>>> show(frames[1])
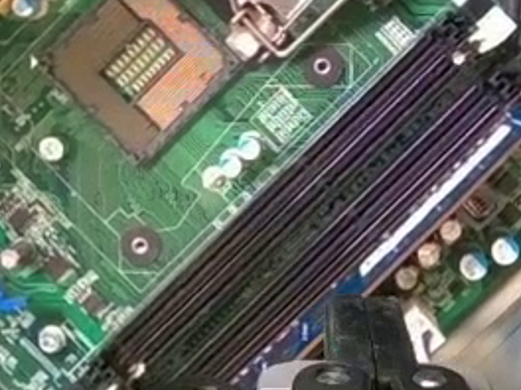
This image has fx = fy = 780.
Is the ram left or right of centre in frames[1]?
right
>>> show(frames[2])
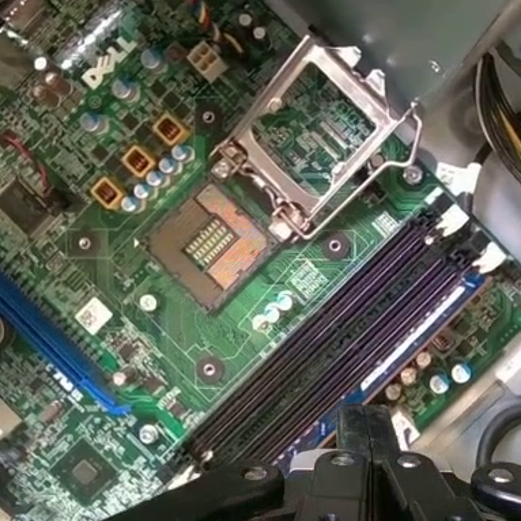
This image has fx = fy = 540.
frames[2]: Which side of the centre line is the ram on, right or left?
right
